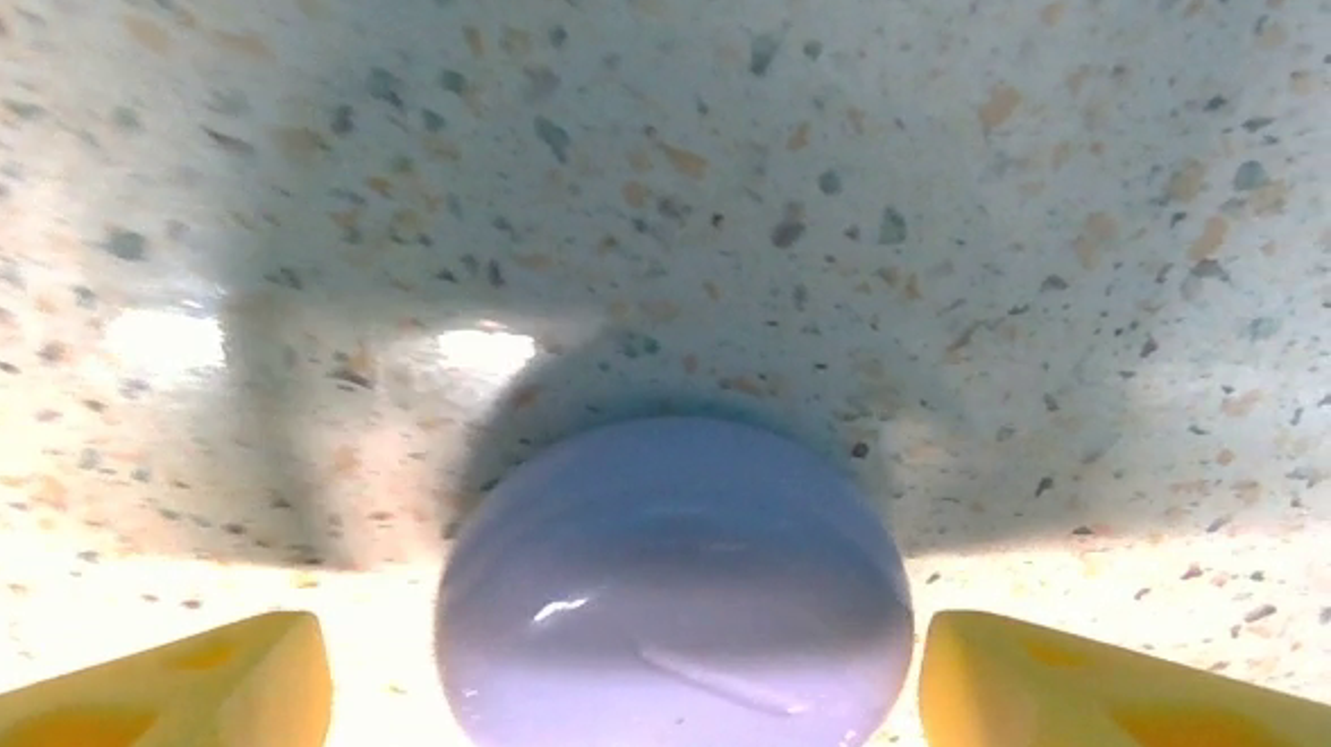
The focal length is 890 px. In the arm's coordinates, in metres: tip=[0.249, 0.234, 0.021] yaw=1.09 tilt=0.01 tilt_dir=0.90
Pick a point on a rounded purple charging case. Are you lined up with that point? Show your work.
Rounded purple charging case: at (675, 621)
Where the gripper would land: (623, 655)
Error right in the picture ≈ 0.005 m
Error up in the picture ≈ 0.013 m
Picture right, in the arm's axes = (cos(yaw), sin(yaw)) = (cos(1.09), sin(1.09)) = (0.462, 0.887)
Picture up, in the arm's axes = (-sin(yaw), cos(yaw)) = (-0.887, 0.462)
Move = error right × picture right + error up × picture up = 0.005 × (0.462, 0.887) + 0.013 × (-0.887, 0.462) = (-0.009, 0.010) m
New position = tip + move = (0.249, 0.234) + (-0.009, 0.010) = (0.240, 0.244) m
Distance to move = √((-0.009)² + 0.010²) = 0.013 m
Lined up (within 0.02 m)? 0.013 < 0.02, so yes
